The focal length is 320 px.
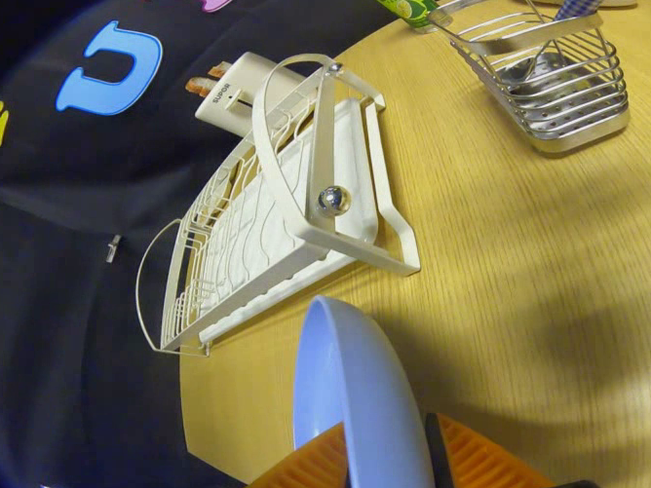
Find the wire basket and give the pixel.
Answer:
[549, 77]

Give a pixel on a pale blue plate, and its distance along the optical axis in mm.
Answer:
[363, 417], 82 mm

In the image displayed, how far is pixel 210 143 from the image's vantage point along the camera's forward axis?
0.86 m

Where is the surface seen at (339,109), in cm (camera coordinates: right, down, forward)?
(0.7, -19.1, 36.4)

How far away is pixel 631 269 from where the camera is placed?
0.316 ft

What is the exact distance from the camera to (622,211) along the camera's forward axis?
0.354ft

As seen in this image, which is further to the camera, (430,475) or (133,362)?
(133,362)

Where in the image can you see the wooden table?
(645, 301)

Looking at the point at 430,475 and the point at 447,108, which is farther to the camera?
the point at 447,108

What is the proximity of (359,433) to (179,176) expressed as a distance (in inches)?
41.60

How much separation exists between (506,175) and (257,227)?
0.32 m

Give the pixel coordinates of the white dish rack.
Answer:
[275,202]

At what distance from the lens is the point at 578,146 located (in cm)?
13.7

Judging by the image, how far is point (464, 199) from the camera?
0.647ft

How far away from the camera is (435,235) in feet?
0.68

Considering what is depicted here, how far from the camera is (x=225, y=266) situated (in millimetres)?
479

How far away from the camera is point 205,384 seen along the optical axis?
1.519 feet

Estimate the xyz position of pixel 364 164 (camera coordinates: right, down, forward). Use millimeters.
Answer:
(31, -81, 271)

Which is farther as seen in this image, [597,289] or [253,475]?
[253,475]

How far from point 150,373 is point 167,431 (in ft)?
0.72

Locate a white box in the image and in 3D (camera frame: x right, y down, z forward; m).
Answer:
(237, 91), at (-0.140, -0.254, 0.399)

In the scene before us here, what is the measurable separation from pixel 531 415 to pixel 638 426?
0.06 metres
